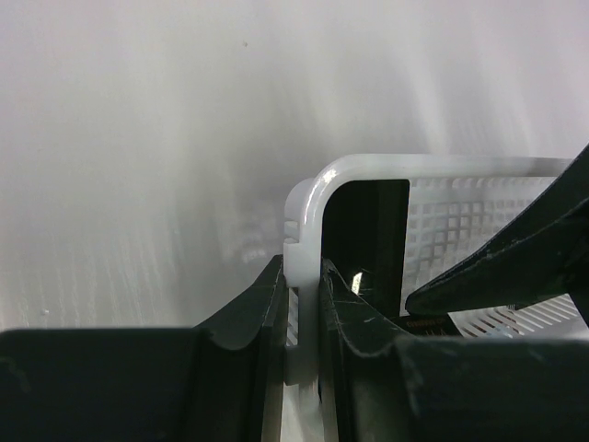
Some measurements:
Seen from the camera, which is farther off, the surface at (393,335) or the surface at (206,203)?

The surface at (206,203).

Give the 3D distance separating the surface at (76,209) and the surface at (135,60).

Around 7 centimetres.

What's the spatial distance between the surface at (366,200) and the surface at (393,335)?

Around 9 centimetres.

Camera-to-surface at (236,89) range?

Around 18 centimetres.

